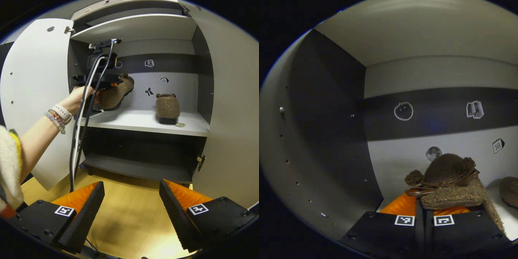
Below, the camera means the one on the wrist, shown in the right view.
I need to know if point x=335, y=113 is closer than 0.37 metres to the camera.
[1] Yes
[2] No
[1]
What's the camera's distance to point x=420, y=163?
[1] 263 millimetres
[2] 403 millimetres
[1]
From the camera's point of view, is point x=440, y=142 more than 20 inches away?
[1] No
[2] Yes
[1]
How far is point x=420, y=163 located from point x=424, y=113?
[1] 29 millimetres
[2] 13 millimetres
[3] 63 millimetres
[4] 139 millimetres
[4]
